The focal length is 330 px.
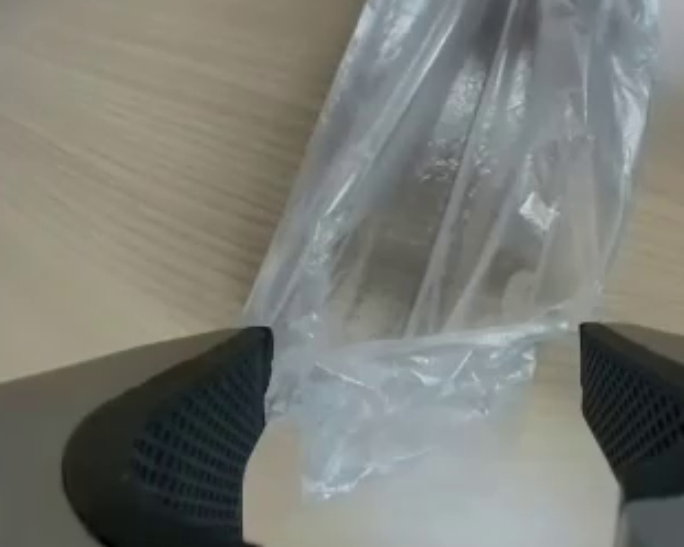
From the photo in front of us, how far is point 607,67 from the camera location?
0.121 metres

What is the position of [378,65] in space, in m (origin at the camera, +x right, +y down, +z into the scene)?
(0.014, -0.098, 0.138)

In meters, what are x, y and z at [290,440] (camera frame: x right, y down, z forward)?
(-0.022, 0.067, 0.139)

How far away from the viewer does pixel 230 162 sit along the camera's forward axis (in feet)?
0.480

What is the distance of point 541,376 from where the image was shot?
0.126m

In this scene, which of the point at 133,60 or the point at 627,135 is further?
the point at 133,60

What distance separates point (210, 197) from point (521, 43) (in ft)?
0.571

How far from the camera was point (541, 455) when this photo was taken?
125 millimetres

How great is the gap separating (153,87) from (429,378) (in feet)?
0.633

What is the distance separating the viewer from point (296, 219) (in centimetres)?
14.1

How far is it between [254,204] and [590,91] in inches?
6.92

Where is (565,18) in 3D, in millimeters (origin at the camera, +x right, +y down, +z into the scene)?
(125, -141, 124)

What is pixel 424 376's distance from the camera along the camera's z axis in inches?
5.21

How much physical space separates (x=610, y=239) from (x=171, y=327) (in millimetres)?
197

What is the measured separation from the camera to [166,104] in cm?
15.3

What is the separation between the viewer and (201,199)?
0.483ft

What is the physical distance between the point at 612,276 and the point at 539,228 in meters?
0.042

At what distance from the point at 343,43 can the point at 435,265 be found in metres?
0.118

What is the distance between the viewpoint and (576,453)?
12.2cm
